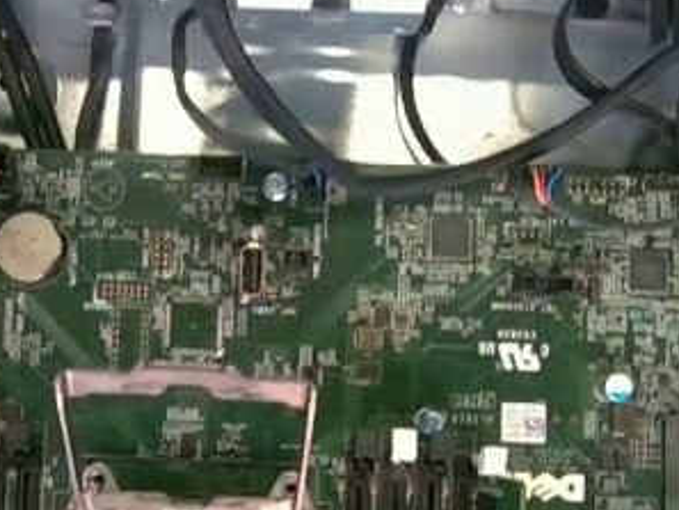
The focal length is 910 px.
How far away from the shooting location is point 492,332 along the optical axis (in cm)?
26.9

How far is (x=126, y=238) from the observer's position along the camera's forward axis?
0.859ft

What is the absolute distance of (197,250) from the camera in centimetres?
26.4

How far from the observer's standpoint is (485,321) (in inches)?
10.59

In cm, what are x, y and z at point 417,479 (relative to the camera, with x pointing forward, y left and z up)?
(25.4, -2.2, -6.3)

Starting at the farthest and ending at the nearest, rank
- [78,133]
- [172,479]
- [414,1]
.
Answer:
[78,133]
[172,479]
[414,1]

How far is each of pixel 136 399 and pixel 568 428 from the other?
0.409 ft

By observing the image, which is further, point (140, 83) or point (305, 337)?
point (140, 83)

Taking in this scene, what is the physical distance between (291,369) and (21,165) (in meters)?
0.10

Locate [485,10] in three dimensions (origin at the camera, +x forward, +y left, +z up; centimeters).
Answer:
(29.8, -4.5, 7.6)

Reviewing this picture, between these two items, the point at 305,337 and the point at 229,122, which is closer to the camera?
the point at 305,337

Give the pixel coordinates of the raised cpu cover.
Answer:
(186, 385)

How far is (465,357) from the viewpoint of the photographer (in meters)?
0.27

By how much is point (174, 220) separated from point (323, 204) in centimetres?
4.4

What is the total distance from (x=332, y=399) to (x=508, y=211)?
0.248ft

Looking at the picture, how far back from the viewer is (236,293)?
0.26 m

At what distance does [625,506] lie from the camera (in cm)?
26.4

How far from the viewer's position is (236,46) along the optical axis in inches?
8.22
